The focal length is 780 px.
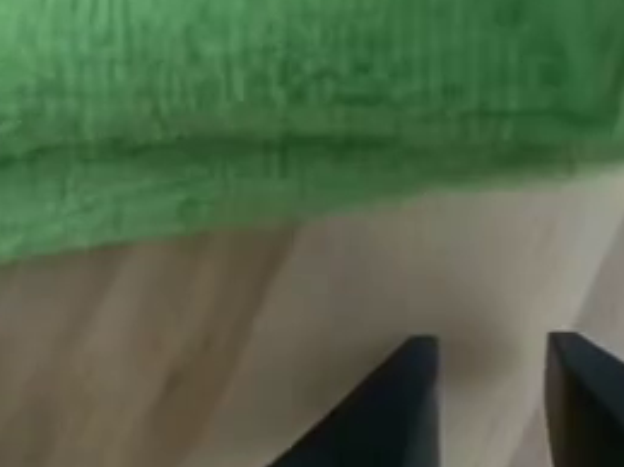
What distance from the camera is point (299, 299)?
106mm

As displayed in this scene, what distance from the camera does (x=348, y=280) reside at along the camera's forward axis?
0.353ft

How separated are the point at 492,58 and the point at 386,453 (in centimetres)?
5.4

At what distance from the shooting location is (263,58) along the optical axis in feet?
0.307

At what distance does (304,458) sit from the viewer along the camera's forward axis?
7.0 centimetres

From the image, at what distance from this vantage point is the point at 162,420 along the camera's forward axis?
0.345 ft

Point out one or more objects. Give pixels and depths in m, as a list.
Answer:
- green towel (239, 10): 0.092 m

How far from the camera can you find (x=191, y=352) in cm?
10.4

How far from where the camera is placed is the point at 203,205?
0.098 meters

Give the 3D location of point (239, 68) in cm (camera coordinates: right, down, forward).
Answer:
(-0.8, -1.9, 9.3)

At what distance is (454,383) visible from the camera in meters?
0.113

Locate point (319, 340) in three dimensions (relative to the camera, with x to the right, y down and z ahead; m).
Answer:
(0.001, 0.015, 0.108)

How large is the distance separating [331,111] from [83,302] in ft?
0.126

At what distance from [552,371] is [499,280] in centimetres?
2.0

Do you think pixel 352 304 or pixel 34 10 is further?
pixel 352 304

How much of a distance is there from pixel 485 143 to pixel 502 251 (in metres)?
0.018
